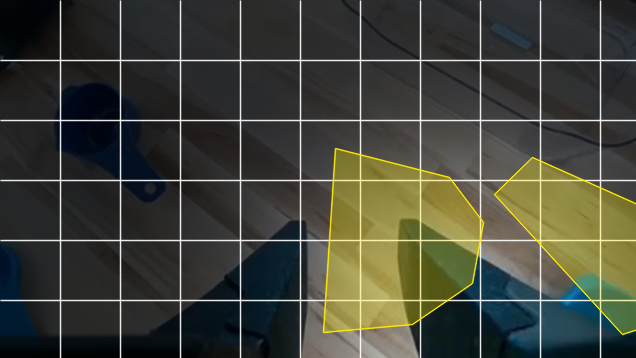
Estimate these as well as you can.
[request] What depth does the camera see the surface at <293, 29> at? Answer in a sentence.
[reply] The distance from the camera to the surface at <293, 29> is 483 mm.
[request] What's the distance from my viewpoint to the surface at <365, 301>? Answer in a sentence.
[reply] The picture puts the surface at <365, 301> at a depth of 420 mm.
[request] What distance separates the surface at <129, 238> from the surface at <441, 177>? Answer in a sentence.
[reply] The real-world distance between the surface at <129, 238> and the surface at <441, 177> is approximately 312 mm.
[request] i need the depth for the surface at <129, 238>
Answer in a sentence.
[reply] Along the camera's viewing axis, the surface at <129, 238> is 464 mm out.
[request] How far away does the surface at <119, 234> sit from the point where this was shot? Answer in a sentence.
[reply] The distance from the camera to the surface at <119, 234> comes out to 466 mm.
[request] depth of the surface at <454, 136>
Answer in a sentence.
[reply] The camera sees the surface at <454, 136> at a depth of 436 mm.
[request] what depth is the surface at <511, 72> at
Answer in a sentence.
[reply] The depth of the surface at <511, 72> is 440 mm.
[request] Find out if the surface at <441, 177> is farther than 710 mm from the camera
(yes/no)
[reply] No.
